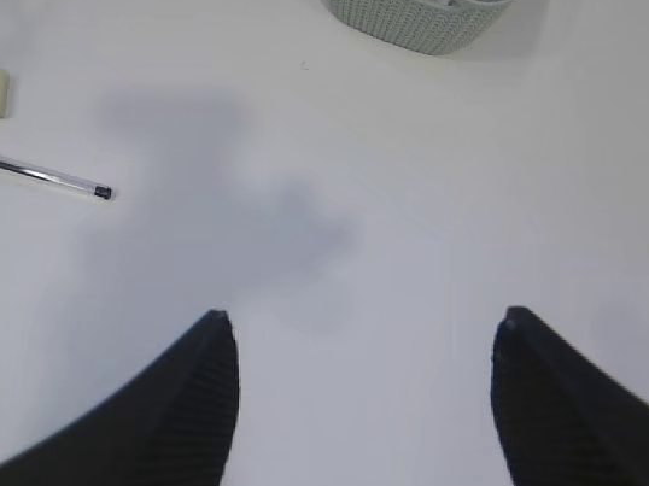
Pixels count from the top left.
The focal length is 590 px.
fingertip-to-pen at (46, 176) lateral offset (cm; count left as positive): 20.3
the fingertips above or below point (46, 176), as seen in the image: below
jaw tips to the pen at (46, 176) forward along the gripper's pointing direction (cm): 27.1
